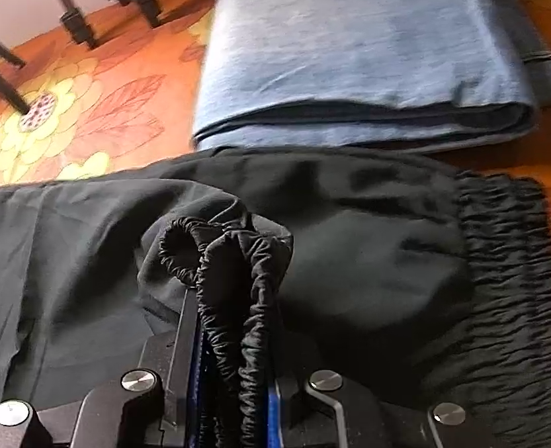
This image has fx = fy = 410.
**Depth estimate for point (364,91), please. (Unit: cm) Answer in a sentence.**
In camera coordinates, point (364,91) has a depth of 24.1 centimetres.

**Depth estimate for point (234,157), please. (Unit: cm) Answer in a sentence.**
In camera coordinates, point (234,157) has a depth of 21.8 centimetres.

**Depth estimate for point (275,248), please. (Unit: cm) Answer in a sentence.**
In camera coordinates, point (275,248) has a depth of 10.7 centimetres.

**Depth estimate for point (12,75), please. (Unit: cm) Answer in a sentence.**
In camera coordinates, point (12,75) has a depth of 44.4 centimetres.

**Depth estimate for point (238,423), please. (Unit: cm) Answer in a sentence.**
In camera coordinates, point (238,423) has a depth of 8.5 centimetres.

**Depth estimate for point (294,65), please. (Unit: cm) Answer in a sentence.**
In camera coordinates, point (294,65) has a depth of 27.0 centimetres.

